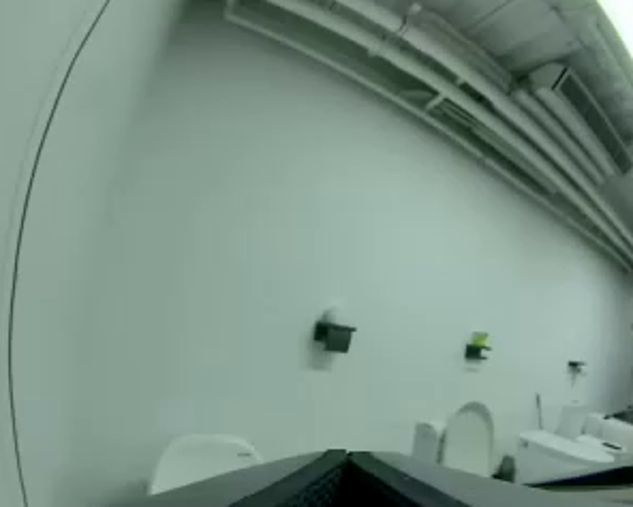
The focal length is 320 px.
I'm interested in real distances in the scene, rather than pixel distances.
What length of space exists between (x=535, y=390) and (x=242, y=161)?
2.85 metres

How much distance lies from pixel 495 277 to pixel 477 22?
1665 millimetres

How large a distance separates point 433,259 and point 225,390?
1.38 m

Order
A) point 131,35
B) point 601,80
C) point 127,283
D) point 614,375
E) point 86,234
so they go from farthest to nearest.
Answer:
point 614,375 → point 601,80 → point 127,283 → point 86,234 → point 131,35

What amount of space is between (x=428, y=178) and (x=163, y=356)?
5.812ft

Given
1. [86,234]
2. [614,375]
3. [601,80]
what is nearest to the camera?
[86,234]

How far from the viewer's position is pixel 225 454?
3.302 feet

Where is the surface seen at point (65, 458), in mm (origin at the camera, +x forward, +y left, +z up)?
(952, 1009, -768)

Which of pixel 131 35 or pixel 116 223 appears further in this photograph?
pixel 116 223

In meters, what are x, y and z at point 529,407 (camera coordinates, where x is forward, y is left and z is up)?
(2.229, -1.812, -1.284)

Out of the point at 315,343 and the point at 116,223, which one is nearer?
the point at 116,223

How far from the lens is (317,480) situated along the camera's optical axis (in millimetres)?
82

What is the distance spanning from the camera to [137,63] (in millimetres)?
1103

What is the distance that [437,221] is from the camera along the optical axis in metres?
1.96

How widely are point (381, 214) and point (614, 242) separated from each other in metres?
3.11

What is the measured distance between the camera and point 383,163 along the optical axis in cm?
183.6

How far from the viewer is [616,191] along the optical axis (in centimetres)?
241.8

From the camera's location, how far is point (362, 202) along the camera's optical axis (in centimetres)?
174.6

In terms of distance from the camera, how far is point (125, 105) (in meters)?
1.14

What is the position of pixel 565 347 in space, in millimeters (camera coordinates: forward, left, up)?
(2547, -2419, -866)

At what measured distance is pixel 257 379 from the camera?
1.40 metres

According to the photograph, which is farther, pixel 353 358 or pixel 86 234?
pixel 353 358

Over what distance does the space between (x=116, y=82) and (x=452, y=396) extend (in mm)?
2349
